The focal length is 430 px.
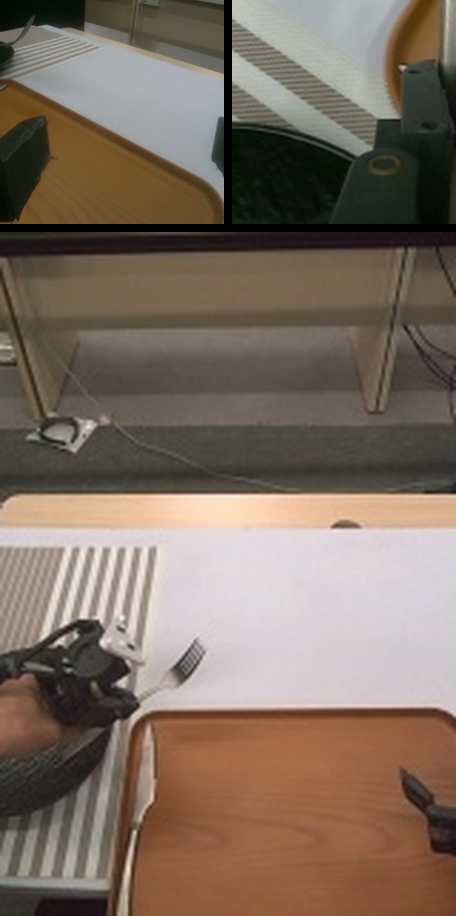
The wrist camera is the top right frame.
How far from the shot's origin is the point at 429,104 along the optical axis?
0.080 meters

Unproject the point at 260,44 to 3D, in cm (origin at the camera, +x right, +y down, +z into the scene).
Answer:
(-3.7, -3.1, 20.2)

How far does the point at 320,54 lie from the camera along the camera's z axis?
0.194 metres

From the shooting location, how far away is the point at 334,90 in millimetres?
192

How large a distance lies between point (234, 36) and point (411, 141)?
0.151 metres

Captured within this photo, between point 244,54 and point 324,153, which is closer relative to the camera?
point 324,153

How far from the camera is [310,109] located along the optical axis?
19.5cm

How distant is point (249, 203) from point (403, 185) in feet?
0.437

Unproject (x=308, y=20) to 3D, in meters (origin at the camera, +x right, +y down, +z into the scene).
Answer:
(-0.016, -0.041, 0.196)

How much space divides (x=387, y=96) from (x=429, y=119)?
0.110 metres

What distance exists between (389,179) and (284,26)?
0.481ft

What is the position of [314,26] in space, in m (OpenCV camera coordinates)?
(-0.013, -0.038, 0.195)

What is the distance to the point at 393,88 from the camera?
0.176m

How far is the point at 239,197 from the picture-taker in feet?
0.611

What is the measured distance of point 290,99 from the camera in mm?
197

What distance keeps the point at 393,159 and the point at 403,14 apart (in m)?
0.116

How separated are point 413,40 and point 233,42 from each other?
0.083 metres

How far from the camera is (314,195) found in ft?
0.578

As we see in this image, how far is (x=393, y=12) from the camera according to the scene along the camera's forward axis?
186 millimetres
